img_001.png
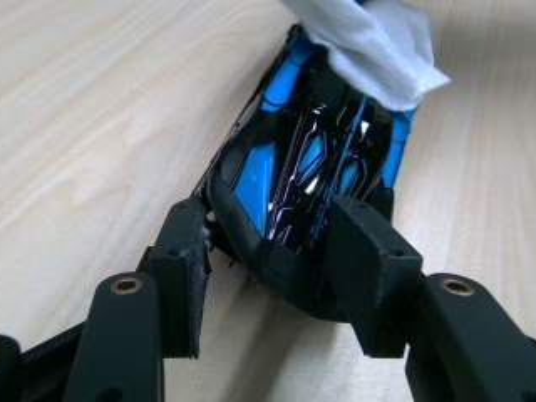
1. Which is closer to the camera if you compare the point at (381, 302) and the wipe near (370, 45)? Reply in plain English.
It's the point at (381, 302).
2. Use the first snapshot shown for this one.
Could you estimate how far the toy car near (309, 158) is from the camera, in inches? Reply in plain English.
Roughly 4.0 inches from the viewpoint.
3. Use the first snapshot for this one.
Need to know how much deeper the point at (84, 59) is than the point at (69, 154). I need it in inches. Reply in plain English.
by 1.3 inches
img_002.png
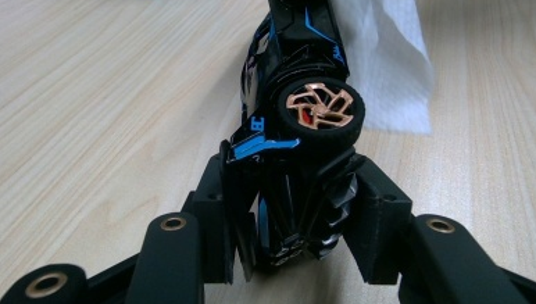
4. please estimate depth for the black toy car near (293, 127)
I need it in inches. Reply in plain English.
Maybe 2.8 inches.
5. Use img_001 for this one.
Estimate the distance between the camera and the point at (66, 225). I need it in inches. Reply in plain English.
About 5.3 inches.
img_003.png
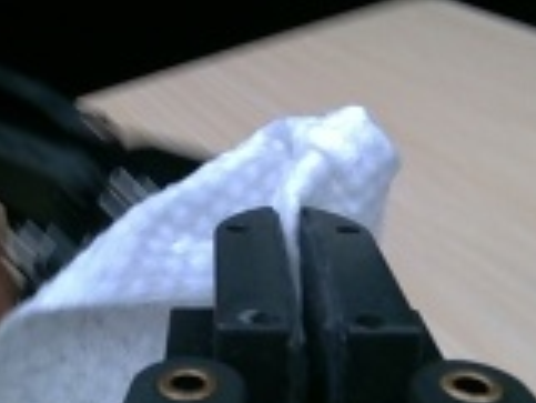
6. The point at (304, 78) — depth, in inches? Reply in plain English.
Depth: 20.7 inches.
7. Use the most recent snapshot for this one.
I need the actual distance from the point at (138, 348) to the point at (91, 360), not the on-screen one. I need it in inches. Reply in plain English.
Roughly 0.4 inches.
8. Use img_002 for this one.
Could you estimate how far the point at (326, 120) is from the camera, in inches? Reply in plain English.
Around 3.0 inches.
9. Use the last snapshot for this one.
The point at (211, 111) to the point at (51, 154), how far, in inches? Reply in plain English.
Just about 12.0 inches.
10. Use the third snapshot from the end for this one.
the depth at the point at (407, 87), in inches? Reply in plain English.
4.3 inches.
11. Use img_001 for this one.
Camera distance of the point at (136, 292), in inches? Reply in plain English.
About 2.5 inches from the camera.
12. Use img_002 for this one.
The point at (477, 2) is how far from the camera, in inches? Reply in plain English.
I'd say 8.9 inches.
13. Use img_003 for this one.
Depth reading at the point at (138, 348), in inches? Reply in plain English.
4.2 inches or so.
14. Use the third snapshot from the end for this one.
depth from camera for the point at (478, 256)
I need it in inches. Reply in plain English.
Close to 6.2 inches.
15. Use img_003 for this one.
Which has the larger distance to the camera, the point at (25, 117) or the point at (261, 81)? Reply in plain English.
The point at (261, 81).
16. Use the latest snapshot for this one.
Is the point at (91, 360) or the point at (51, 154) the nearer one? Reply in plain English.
Looks like the point at (91, 360).
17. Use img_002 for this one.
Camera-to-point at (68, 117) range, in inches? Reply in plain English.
Approximately 7.0 inches.
